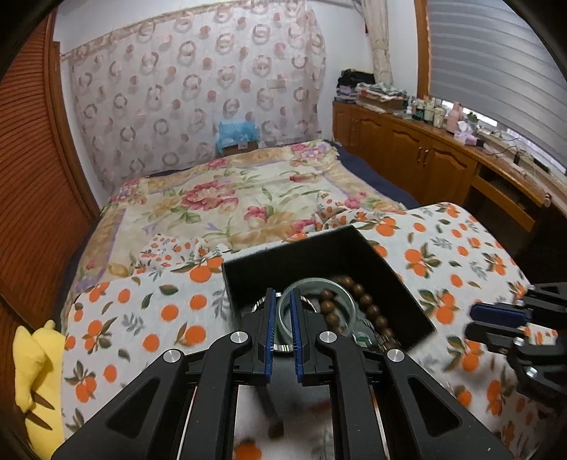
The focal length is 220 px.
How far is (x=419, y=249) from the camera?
0.825 ft

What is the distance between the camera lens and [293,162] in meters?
1.157

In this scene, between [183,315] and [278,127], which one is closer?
[183,315]

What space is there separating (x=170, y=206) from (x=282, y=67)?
5.119 ft

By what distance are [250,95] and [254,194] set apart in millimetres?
1274

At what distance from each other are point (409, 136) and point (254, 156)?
3.468ft

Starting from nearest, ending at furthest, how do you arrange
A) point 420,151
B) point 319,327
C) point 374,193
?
point 319,327, point 374,193, point 420,151

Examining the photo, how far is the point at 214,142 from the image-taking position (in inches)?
68.93

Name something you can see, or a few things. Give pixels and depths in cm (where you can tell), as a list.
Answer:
- black box [301,258]: 20.0 cm
- yellow plush [32,371]
- pale green bangle [350,306]

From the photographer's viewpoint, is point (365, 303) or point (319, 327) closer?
point (319, 327)

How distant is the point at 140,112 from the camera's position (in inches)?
50.94

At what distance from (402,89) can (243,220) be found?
1877mm

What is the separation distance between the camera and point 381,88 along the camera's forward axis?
1222 millimetres

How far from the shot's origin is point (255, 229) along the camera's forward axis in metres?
0.732

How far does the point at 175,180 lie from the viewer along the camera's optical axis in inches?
43.30

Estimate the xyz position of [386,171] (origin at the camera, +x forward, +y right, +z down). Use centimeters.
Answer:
(150.9, 81.0, -54.2)

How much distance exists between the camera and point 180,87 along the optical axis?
132.0 cm

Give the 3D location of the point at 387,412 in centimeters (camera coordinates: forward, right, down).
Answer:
(4.8, 3.4, 5.6)
